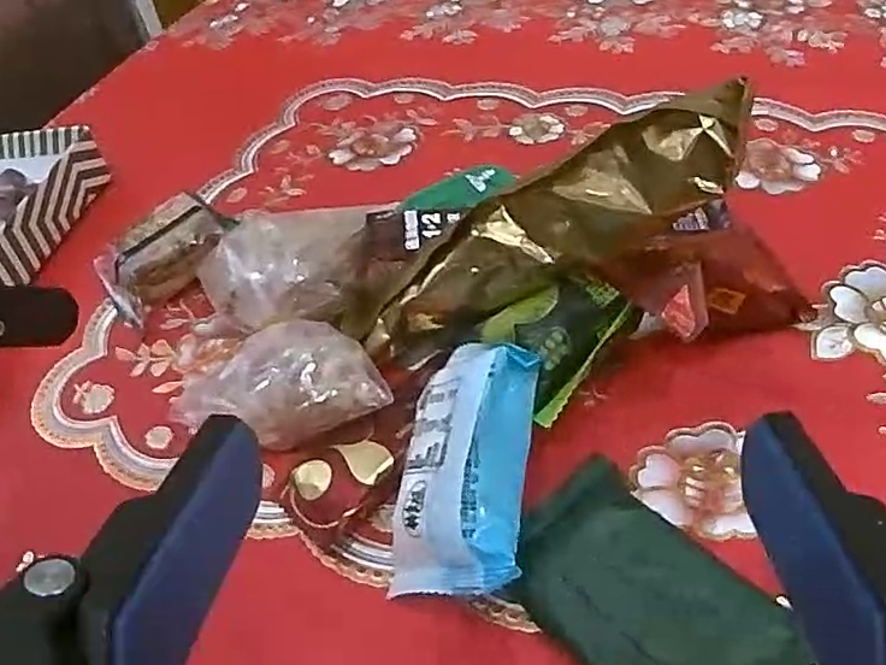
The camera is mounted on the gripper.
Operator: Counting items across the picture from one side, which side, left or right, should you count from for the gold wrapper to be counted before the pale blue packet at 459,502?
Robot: Right.
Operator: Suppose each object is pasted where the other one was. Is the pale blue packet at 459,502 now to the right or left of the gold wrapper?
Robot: Right.
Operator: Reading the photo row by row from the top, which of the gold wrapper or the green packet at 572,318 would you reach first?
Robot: The gold wrapper.
